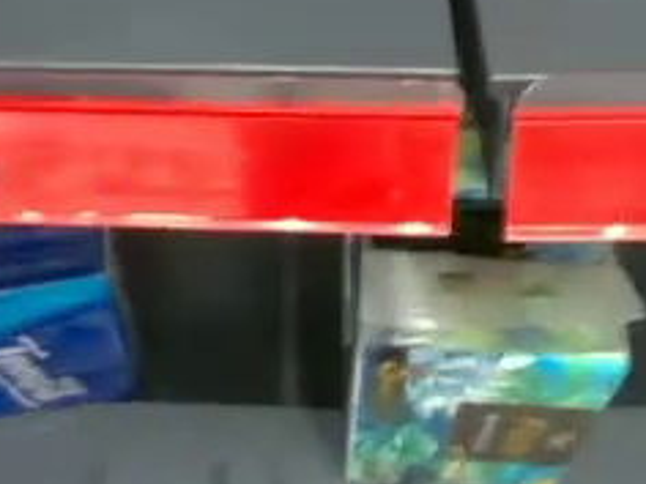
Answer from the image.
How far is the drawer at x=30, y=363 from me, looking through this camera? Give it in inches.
No drawer in this image
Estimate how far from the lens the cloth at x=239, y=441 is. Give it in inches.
Not in view
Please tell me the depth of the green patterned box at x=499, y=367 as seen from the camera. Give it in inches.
Approx. 18 in
